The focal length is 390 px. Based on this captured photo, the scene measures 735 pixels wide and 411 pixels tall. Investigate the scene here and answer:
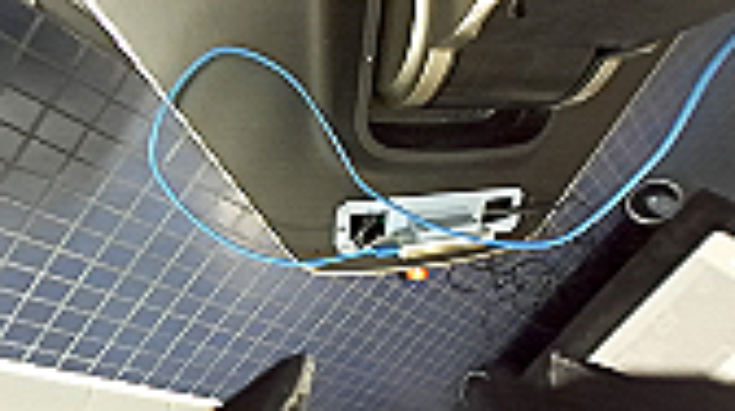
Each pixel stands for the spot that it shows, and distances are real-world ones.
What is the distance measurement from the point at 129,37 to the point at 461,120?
12.34 inches

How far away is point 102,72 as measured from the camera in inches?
20.82

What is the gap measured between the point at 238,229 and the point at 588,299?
1.080m

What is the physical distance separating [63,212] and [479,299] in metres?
0.918

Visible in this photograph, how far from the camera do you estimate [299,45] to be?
305 millimetres

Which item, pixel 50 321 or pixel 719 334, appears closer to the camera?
pixel 50 321

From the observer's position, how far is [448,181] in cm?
40.5

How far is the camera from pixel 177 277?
27.54 inches

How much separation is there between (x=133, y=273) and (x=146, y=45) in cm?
51.3

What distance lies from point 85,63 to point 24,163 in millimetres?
171

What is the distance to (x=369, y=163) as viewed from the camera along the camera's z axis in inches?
14.21

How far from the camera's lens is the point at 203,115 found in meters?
0.300

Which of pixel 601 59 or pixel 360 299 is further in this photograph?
pixel 360 299

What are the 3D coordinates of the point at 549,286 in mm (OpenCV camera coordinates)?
(537, 202, 1121)

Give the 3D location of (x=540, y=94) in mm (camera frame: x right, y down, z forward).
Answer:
(143, -98, 312)

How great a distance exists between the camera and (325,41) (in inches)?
12.08

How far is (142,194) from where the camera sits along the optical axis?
61.9cm

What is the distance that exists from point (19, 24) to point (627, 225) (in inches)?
54.15

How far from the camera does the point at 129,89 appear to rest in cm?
54.9

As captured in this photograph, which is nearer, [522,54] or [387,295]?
[522,54]

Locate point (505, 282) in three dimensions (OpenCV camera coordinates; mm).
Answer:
(381, 175, 1040)

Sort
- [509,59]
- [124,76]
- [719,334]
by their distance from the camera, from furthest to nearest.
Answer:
[719,334]
[124,76]
[509,59]

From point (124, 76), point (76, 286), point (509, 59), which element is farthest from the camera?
point (76, 286)
